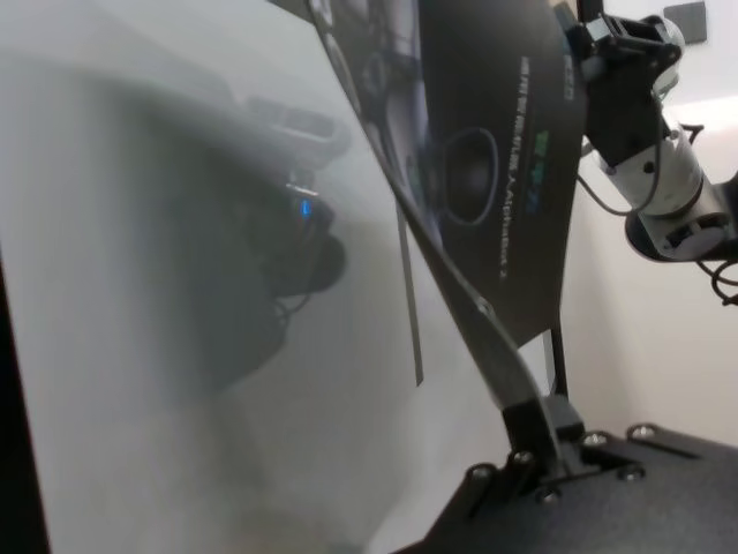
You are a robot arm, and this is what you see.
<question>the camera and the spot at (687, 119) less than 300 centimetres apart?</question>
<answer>yes</answer>
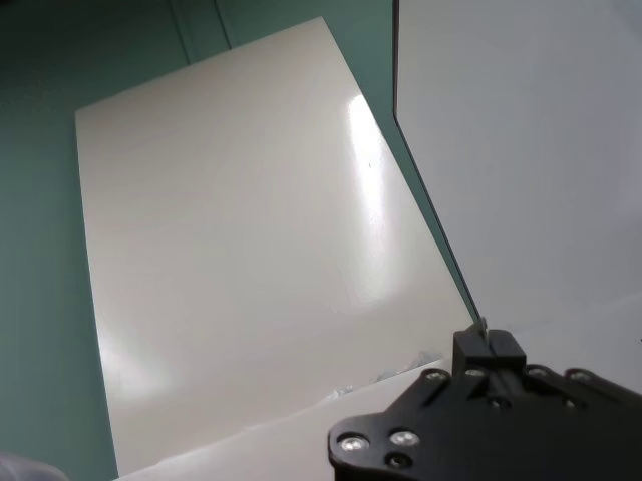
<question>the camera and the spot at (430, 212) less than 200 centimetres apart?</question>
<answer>yes</answer>
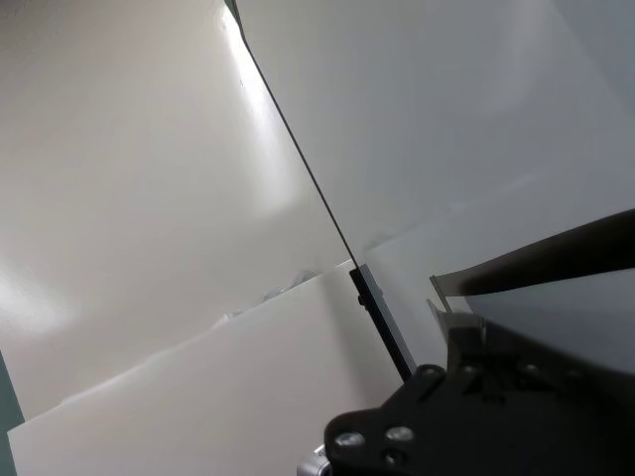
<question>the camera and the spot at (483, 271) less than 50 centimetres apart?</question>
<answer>yes</answer>
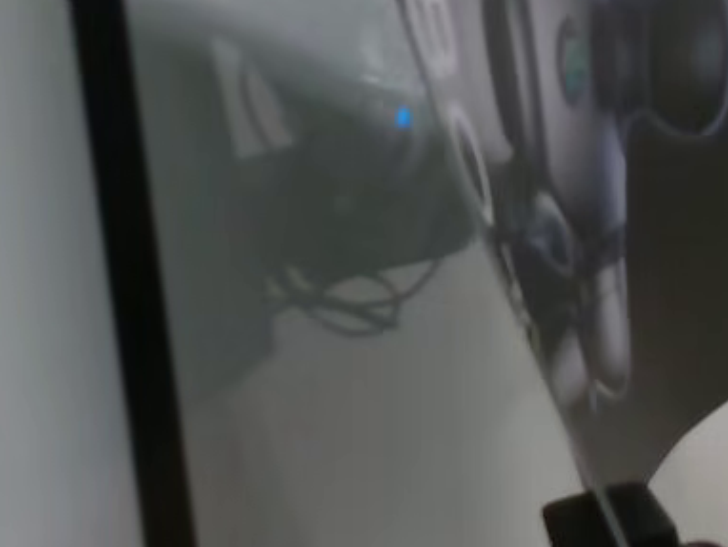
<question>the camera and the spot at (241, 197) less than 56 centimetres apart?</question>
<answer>yes</answer>
